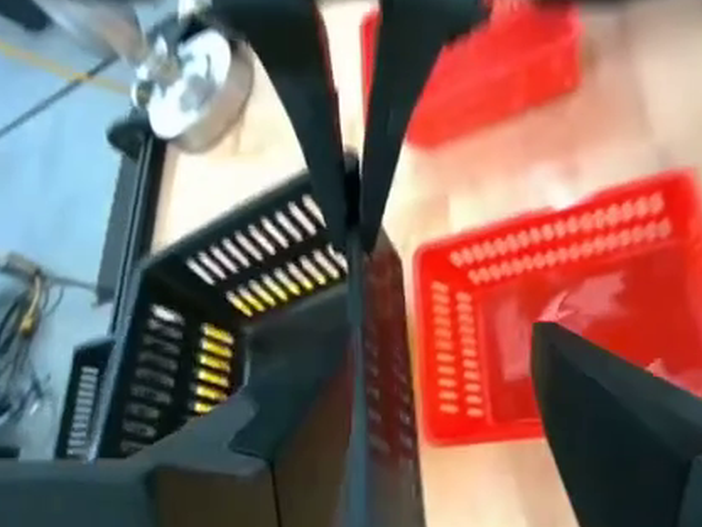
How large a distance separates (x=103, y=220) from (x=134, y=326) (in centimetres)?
226.2

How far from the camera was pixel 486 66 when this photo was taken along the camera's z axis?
39.5cm

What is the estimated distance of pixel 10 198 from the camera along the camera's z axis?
301.2 centimetres

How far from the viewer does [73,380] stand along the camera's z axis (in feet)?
1.649

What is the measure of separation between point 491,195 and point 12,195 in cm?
325.6

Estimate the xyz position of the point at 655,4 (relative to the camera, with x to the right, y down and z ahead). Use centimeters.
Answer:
(19.7, -16.8, 33.2)

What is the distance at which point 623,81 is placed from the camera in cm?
33.0

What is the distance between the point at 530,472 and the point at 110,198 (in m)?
2.395

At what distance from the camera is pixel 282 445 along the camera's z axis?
0.204 ft

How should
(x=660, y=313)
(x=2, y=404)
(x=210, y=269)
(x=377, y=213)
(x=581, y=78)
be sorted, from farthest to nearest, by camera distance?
(x=2, y=404) → (x=581, y=78) → (x=210, y=269) → (x=660, y=313) → (x=377, y=213)

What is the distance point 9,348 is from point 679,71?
102.32 inches

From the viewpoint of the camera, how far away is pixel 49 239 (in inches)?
102.47

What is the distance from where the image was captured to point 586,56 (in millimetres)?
352

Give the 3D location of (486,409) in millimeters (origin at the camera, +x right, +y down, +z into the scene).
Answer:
(79, 85, 313)

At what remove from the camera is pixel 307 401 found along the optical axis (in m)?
0.072

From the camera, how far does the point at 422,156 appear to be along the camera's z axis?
0.411 m

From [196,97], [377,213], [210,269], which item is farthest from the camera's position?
[196,97]

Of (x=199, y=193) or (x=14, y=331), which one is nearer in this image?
(x=199, y=193)

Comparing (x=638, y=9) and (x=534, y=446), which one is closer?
(x=534, y=446)

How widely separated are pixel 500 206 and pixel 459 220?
30 mm

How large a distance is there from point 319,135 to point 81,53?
11.492ft

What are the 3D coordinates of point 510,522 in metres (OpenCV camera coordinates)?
(0.086, 0.140, 0.290)

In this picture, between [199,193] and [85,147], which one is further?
[85,147]
